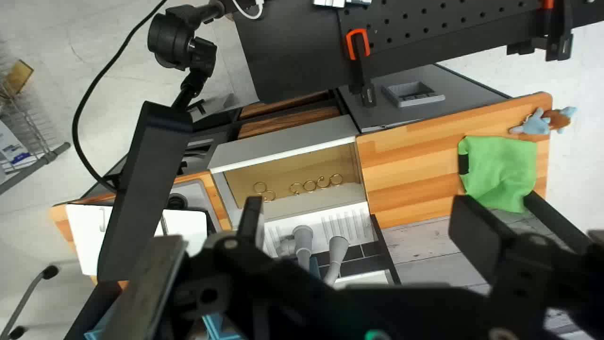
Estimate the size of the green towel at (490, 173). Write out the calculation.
Actual size: about 18.0 cm
Endpoints: (460, 173), (536, 175)
Size in the image = sqrt((536 - 460)^2 + (175 - 173)^2) = 76 px
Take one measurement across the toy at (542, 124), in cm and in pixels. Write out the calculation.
Actual size: about 5.6 cm
Endpoints: (542, 109), (543, 134)
Size in the image = sqrt((543 - 542)^2 + (134 - 109)^2) = 25 px
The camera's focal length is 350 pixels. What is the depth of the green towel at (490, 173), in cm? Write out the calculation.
Distance = focal length * actual size / size in the image = 350 * 18.0 / 76 = 82.9 cm
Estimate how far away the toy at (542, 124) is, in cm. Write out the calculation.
Distance = focal length * actual size / size in the image = 350 * 5.6 / 25 = 78.4 cm
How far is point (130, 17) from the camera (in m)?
1.20
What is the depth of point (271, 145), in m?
0.88
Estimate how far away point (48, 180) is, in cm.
149.8
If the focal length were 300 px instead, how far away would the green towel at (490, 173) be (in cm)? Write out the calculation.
Distance = focal length * actual size / size in the image = 300 * 18.0 / 76 = 71.1 cm
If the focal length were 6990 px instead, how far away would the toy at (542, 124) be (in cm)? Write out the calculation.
Distance = focal length * actual size / size in the image = 6990 * 5.6 / 25 = 1565.8 cm
